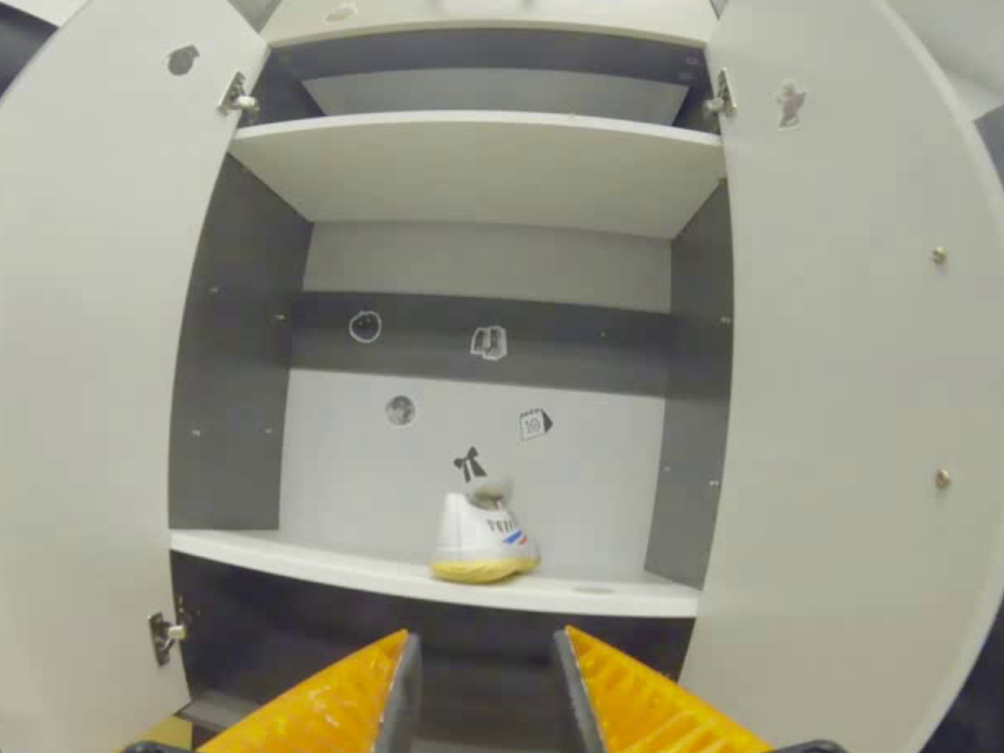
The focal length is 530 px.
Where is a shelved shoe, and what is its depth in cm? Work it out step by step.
Pixel: (484, 535)
Edge pixels: (431, 558), (518, 518)
Size in the image = √((518 − 431)² + (558 − 518)²) = 96 px
Physical size ≈ 7.7 cm
Depth = focal length × physical size / size in the image = 530 × 7.7 / 96 = 42.5 cm
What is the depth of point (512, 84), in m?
0.506
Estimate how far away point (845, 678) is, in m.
0.169
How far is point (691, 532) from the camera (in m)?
0.463
